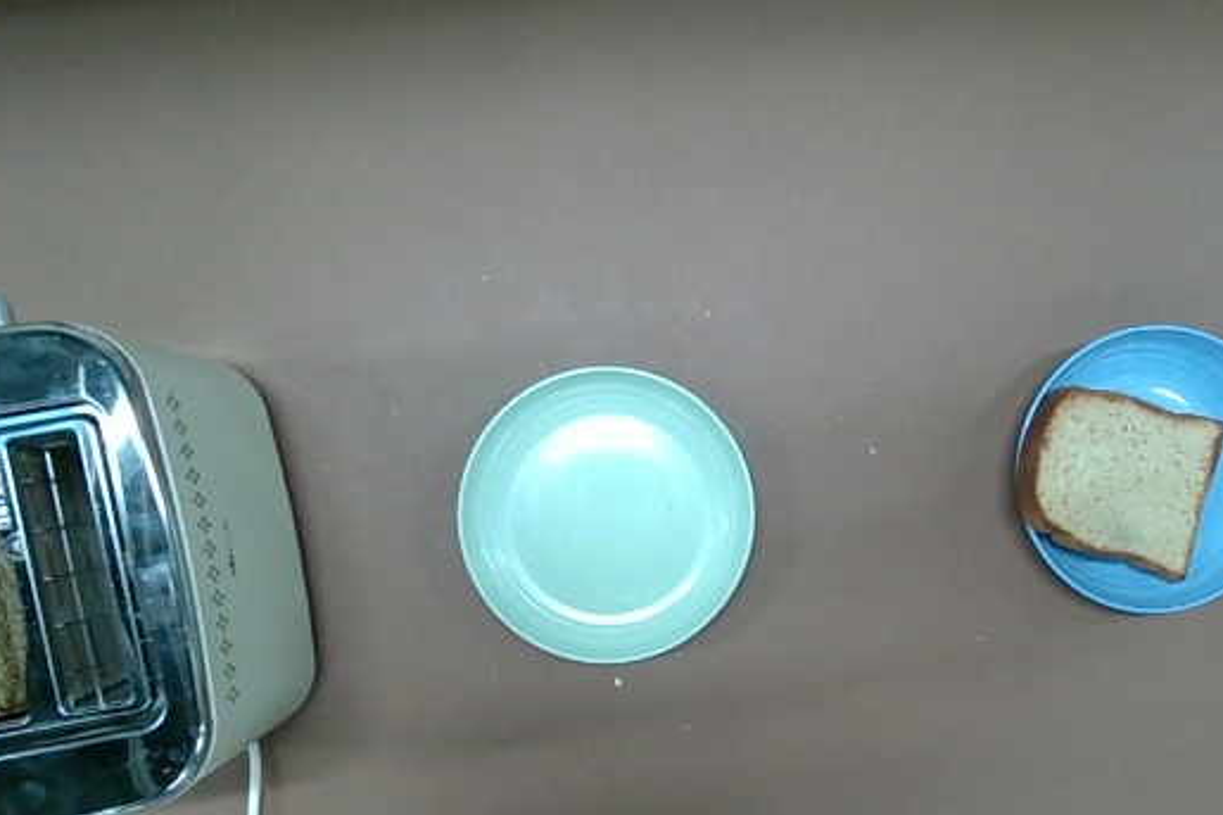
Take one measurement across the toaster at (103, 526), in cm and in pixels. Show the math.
Actual size ≈ 23.9 cm
Edge pixels: (99, 331), (109, 813)
Size in pixels = √((109 − 99)² + (813 − 331)²) = 482 px
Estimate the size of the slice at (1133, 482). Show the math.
Actual size ≈ 13.3 cm
Edge pixels: (1021, 452), (1204, 502)
Size in pixels = √((1204 − 1021)² + (502 − 452)²) = 190 px
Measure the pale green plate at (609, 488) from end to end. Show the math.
Actual size ≈ 19.9 cm
Edge pixels: (606, 367), (606, 661)
Size in pixels = 661 − 367 = 294 px
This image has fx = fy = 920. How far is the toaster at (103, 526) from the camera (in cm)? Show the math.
Distance = focal length × actual size ÷ size in pixels = 920 × 23.9 ÷ 482 = 45.6 cm
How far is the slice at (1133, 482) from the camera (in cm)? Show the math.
Distance = focal length × actual size ÷ size in pixels = 920 × 13.3 ÷ 190 = 64.4 cm
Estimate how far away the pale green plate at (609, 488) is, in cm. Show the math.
Distance = focal length × actual size ÷ size in pixels = 920 × 19.9 ÷ 294 = 62.3 cm
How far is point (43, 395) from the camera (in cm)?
44.1
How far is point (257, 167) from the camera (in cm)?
61.8
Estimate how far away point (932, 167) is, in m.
0.636
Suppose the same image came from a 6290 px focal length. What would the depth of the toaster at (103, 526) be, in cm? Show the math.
Distance = focal length × actual size ÷ size in pixels = 6290 × 23.9 ÷ 482 = 311.9 cm
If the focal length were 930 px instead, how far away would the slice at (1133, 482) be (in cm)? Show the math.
Distance = focal length × actual size ÷ size in pixels = 930 × 13.3 ÷ 190 = 65.1 cm
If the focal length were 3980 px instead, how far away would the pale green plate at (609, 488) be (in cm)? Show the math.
Distance = focal length × actual size ÷ size in pixels = 3980 × 19.9 ÷ 294 = 269.4 cm
